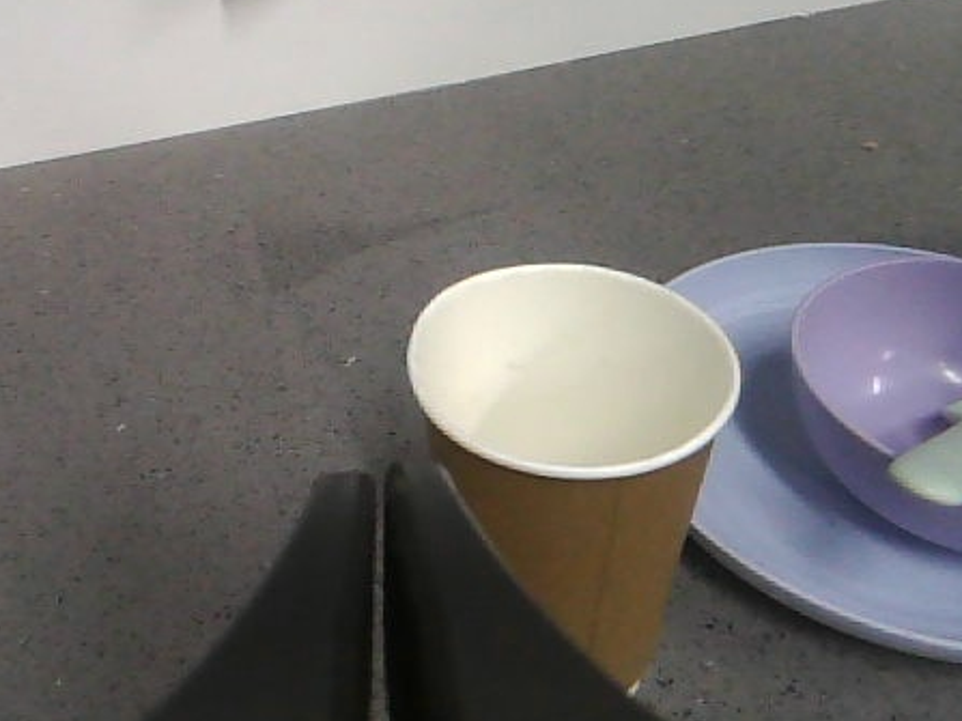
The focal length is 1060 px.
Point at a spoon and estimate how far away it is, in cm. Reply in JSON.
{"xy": [943, 468], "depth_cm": 31.7}
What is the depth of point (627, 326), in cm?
32.1
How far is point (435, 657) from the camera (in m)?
0.08
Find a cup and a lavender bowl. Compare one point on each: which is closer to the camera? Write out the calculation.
Cup: at (575, 386), depth ≈ 33.4 cm
Lavender bowl: at (900, 338), depth ≈ 43.9 cm
Compare the depths: 33.4 < 43.9
Closer to the camera: cup
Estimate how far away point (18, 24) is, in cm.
62.8
